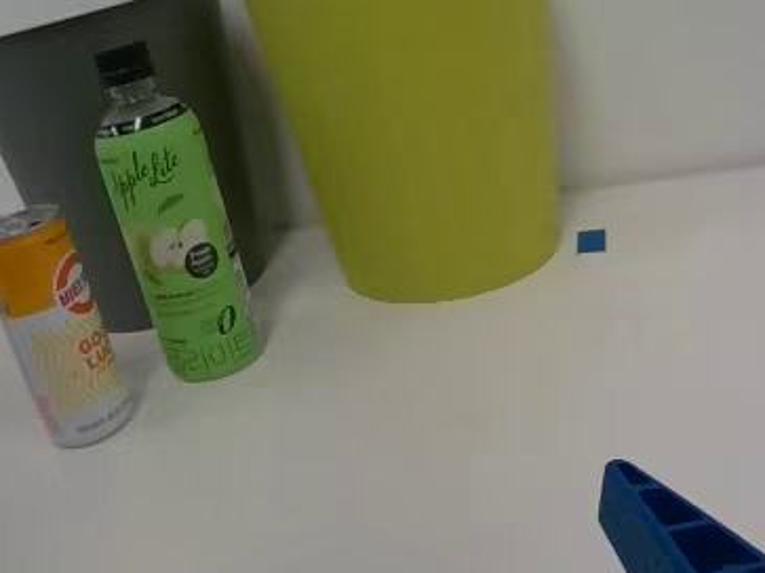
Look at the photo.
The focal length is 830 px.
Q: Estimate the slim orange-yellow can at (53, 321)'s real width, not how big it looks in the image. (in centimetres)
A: 5.0 centimetres
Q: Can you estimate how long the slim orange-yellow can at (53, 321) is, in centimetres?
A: 13.8 centimetres
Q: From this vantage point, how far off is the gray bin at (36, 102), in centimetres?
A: 52.8 centimetres
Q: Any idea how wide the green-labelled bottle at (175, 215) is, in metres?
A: 0.061 metres
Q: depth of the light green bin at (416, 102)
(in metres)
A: 0.479 metres
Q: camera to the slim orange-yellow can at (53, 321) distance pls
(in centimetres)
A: 44.8 centimetres
